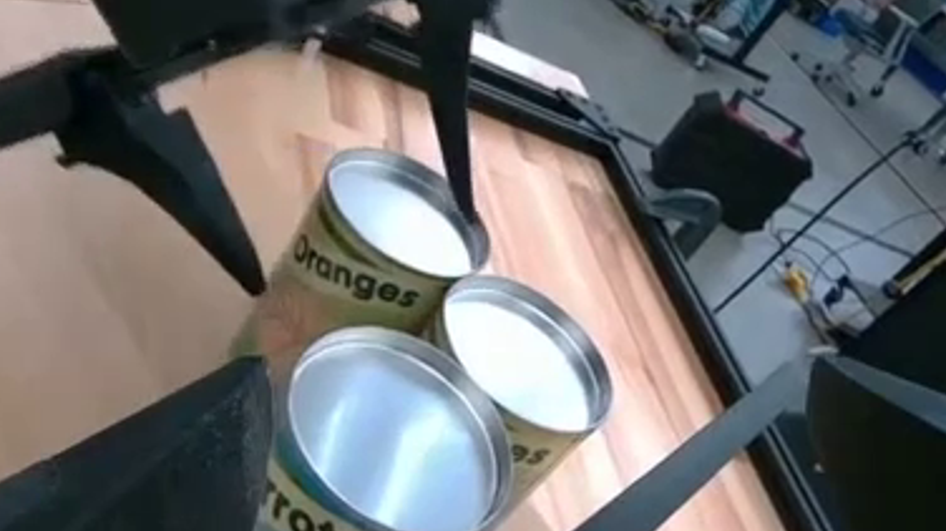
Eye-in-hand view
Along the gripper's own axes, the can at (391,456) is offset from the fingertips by 0.03 m left, 0.07 m down and 0.08 m forward.
